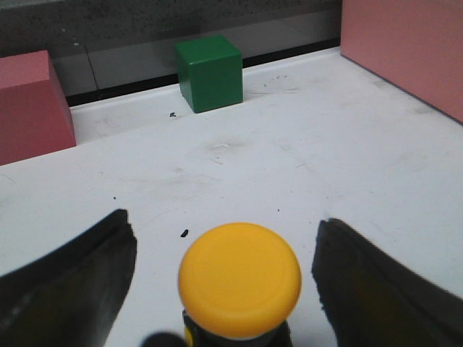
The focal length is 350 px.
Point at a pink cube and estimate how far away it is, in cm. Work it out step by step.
Position in the image: (36, 121)
Edge pixels: (20, 55), (38, 155)
Span in pixels = √((38 − 20)² + (155 − 55)²) = 102 px
Physical span ≈ 8.0 cm
Distance = focal length × physical span ÷ span in pixels = 350 × 8.0 ÷ 102 = 27.5 cm
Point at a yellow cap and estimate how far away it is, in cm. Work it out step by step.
Position in the image: (240, 272)
Edge pixels: (179, 280), (300, 280)
Span in pixels = 300 − 179 = 121 px
Physical span ≈ 3.6 cm
Distance = focal length × physical span ÷ span in pixels = 350 × 3.6 ÷ 121 = 10.4 cm
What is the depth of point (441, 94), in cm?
29.6
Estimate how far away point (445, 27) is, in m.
0.273
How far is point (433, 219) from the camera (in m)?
0.218
